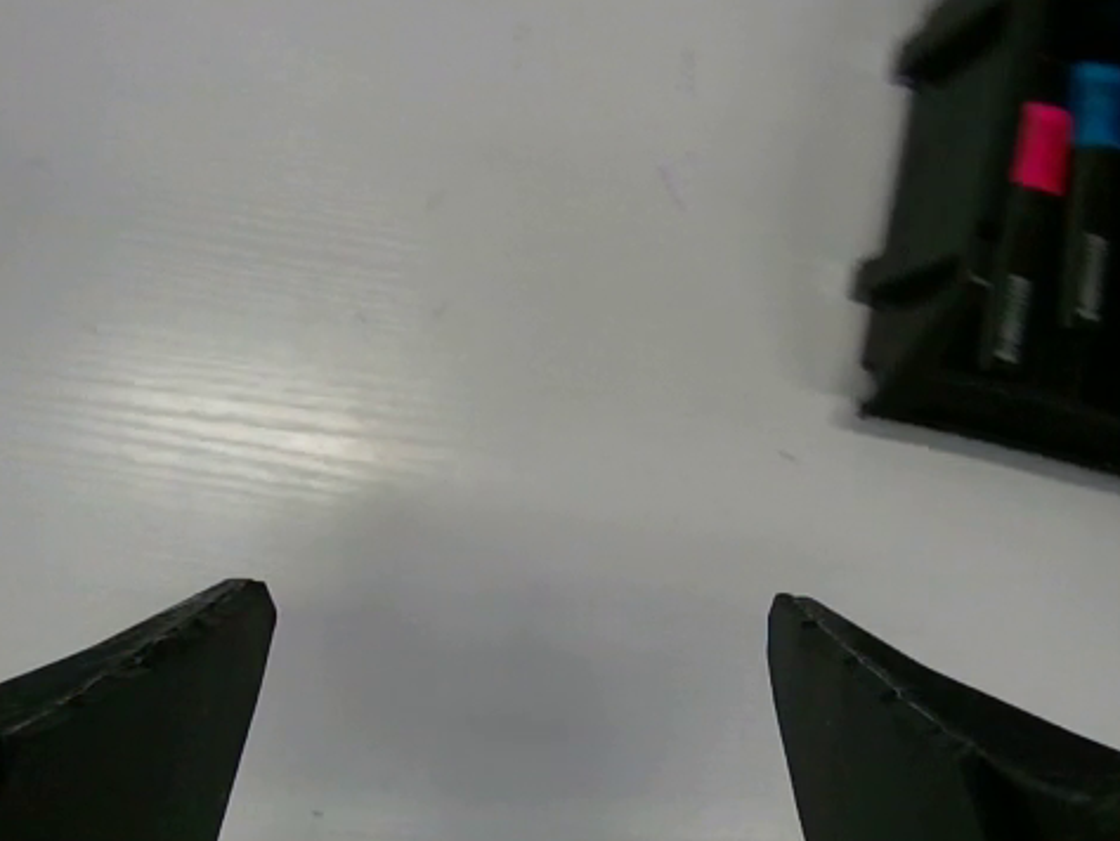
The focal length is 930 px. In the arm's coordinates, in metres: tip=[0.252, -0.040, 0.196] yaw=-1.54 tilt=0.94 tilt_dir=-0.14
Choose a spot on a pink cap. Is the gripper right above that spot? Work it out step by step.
Pink cap: pixel (1040, 166)
Going straight down, the gripper lands at: (422, 573)
Gap right in the image: about 0.239 m
Gap up in the image: about 0.161 m
Image right, in the arm's axes = (cos(yaw), sin(yaw)) = (cos(-1.54), sin(-1.54)) = (0.031, -1.000)
Image up, in the arm's axes = (-sin(yaw), cos(yaw)) = (1.000, 0.031)
Move = gap right * image right + gap up * image up = 0.239 * (0.031, -1.000) + 0.161 * (1.000, 0.031) = (0.168, -0.234) m
New position = tip + move = (0.252, -0.040) + (0.168, -0.234) = (0.420, -0.274) m
Length of the move = sqrt(0.168^2 + (-0.234)^2) = 0.288 m
Lined up (within 0.02 m)? 0.288 >= 0.02, so no
